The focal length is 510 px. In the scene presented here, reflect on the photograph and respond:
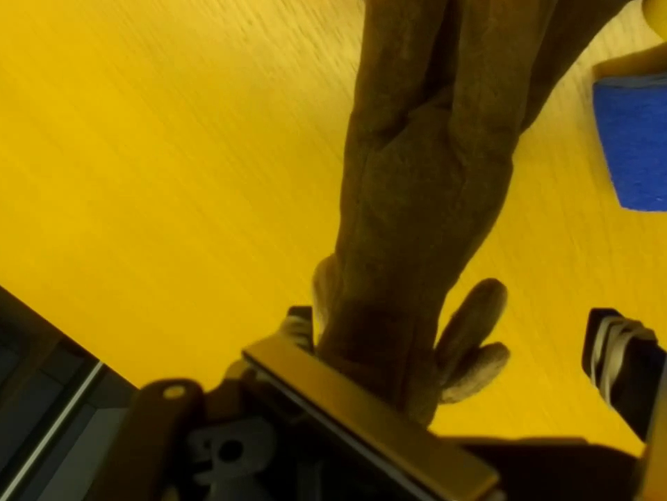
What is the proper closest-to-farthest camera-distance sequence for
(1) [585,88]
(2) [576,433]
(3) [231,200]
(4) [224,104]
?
(1) [585,88], (4) [224,104], (3) [231,200], (2) [576,433]

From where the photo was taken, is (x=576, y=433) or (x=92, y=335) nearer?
(x=576, y=433)

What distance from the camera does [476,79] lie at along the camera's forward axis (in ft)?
0.57

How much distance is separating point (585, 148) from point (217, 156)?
20.8 cm

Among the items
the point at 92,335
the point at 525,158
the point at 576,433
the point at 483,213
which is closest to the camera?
the point at 483,213

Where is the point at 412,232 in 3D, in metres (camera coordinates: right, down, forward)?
(0.028, -0.006, 0.178)

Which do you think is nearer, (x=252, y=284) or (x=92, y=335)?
(x=252, y=284)

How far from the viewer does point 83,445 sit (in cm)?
360.7

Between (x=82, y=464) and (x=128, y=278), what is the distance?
3.67m

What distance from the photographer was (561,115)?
227 mm

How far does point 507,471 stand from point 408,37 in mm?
153

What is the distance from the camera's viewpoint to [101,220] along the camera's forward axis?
0.41 meters

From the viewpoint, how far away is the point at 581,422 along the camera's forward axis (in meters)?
0.39

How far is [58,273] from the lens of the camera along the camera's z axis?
0.51 meters

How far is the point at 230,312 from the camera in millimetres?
453

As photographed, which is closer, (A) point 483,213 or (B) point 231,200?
(A) point 483,213

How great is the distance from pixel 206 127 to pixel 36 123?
13.4 cm

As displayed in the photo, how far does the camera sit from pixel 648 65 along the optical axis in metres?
0.20

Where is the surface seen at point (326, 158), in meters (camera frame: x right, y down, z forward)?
(-0.004, -0.052, 0.291)

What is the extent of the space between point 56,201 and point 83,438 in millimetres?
3818

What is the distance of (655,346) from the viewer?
0.426ft

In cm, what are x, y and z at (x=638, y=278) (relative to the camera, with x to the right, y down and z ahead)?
(17.0, 1.6, 27.7)

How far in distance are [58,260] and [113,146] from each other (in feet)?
0.64
